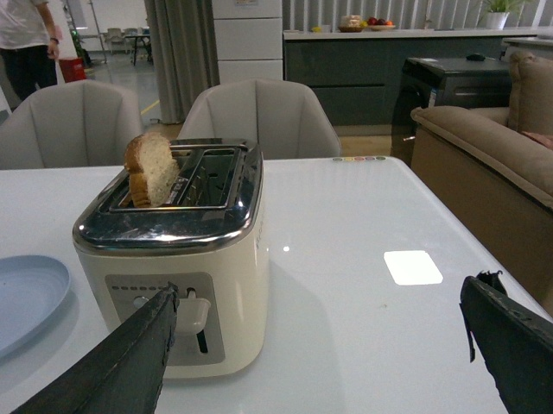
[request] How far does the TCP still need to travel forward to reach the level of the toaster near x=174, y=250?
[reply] approx. 12.8 cm
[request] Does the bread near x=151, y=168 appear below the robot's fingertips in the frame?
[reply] no
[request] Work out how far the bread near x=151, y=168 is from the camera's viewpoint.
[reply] approx. 34.5 cm
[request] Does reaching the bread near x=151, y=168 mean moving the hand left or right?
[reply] left
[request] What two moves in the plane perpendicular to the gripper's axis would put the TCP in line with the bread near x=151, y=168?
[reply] 13.5 cm to the left, then 6.6 cm down
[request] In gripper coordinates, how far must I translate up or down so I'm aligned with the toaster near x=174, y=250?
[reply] 8.2 cm down
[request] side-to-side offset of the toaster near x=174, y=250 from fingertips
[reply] 8.4 cm to the left
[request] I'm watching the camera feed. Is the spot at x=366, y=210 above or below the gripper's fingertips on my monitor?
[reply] above
